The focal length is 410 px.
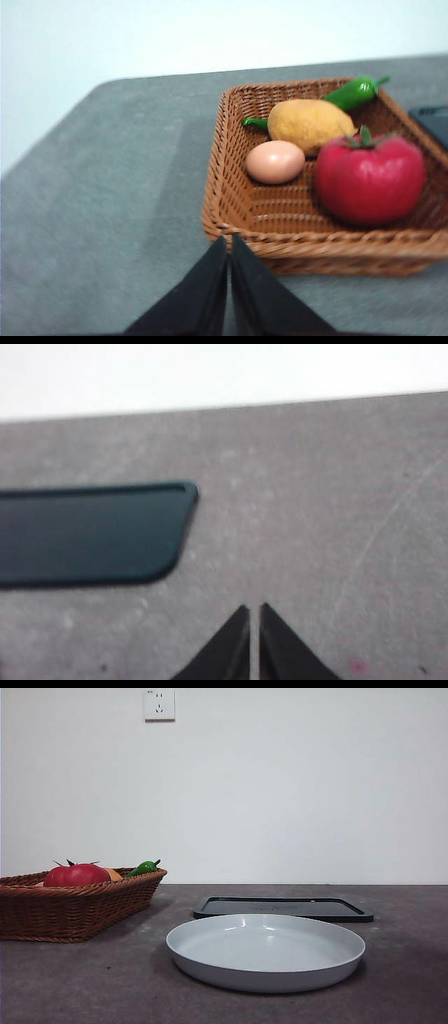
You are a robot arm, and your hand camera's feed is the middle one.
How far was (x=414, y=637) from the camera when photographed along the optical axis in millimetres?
251

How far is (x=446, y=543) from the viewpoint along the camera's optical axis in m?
0.326

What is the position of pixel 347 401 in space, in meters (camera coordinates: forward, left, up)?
(0.660, -0.201, 0.179)

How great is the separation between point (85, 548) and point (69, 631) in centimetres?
9.6

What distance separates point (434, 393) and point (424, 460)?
0.858ft

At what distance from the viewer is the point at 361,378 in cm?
65.3

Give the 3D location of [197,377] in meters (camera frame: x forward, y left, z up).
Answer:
(0.678, 0.042, 0.219)

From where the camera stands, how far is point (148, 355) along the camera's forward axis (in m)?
0.668

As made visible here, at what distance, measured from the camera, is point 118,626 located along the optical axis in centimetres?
29.6

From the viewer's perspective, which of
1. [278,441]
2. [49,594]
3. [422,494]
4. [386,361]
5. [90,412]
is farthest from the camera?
[90,412]

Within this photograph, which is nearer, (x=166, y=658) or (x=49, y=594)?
(x=166, y=658)

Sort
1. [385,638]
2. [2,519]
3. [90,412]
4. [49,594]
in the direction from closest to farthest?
[385,638], [49,594], [2,519], [90,412]

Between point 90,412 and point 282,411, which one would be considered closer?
point 282,411

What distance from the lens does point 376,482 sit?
42.7 cm

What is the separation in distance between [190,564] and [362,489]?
0.198 meters

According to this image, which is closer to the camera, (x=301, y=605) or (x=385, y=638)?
(x=385, y=638)

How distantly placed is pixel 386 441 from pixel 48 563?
409 millimetres

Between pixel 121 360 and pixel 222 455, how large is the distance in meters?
0.274

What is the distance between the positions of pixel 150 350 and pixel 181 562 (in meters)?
0.440

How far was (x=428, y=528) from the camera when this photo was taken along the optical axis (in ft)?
1.135

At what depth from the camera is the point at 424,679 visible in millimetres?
226

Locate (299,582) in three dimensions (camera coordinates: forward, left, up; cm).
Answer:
(30.8, -5.8, -5.4)

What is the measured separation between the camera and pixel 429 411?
58.5 centimetres
